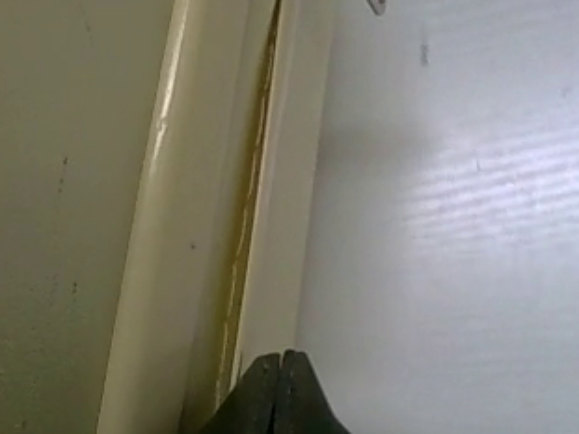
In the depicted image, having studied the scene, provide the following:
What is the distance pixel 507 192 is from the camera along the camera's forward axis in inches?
9.06

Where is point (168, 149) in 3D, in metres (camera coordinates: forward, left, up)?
(0.134, 0.022, 0.012)

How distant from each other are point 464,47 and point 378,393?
115 millimetres

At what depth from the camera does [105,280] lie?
4.88 inches

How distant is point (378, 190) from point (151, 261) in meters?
0.12

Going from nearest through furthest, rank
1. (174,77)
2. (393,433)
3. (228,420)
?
1. (228,420)
2. (174,77)
3. (393,433)

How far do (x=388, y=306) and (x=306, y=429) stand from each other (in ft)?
0.45

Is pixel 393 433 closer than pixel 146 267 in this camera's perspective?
No

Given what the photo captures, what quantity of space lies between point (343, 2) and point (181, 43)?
0.427ft

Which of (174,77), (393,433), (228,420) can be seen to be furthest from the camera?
(393,433)

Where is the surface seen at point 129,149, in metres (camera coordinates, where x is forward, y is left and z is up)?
(0.129, 0.028, 0.011)

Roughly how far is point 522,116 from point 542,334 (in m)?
0.07

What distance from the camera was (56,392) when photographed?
0.12m

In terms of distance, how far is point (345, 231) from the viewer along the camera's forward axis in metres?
0.24

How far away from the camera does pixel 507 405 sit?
219 millimetres

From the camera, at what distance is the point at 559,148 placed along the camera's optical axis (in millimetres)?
228

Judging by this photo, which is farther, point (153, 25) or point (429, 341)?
point (429, 341)

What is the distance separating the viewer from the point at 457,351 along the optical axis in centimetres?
22.6

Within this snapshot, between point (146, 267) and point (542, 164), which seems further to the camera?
point (542, 164)

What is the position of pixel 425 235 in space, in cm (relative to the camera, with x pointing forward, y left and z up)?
(23.5, -4.3, -0.6)

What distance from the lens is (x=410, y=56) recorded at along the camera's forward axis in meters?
0.25

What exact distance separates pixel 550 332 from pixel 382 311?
52 mm

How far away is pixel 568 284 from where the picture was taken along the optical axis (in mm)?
220
